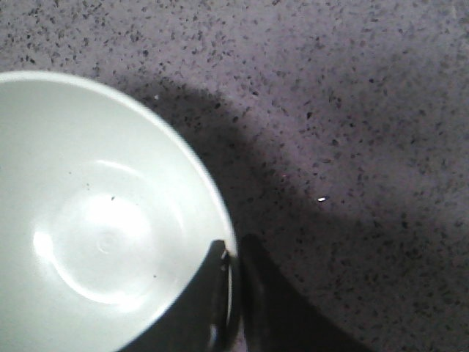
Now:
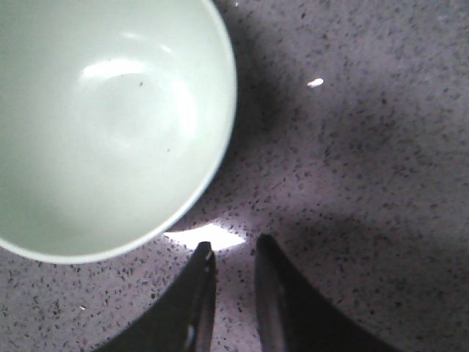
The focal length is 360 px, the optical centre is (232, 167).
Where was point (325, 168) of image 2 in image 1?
[336, 301]
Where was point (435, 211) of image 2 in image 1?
out of view
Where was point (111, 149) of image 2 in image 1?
[87, 273]
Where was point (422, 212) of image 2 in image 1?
out of view
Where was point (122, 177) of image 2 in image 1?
[99, 309]
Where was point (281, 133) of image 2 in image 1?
[283, 256]
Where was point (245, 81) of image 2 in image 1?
[241, 192]
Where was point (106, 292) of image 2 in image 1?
out of view
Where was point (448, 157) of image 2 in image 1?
out of view
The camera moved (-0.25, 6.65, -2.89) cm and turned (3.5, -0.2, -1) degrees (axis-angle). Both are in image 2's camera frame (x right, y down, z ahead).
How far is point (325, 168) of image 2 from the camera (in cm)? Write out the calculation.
In image 1: (336, 301)
Lens distortion: small
Corrected for the turn = (336, 301) rotated by (-3.5, 0.2, 1) degrees = (337, 329)
Disparity in y = 329 - 168 = 161 px
Pixels from centre = 329 - 167 = 162 px
Depth = (focal length * move down - pixels from centre * move ahead) / disparity = (360 * 6.65 - 162 * (-2.89)) / 161 = (2394 - (-468.18)) / 161 = 2862.18 / 161 = 17.8 cm
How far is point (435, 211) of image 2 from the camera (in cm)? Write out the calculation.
In image 1: out of view, so can't triangulate
Depth: about 17.0 cm
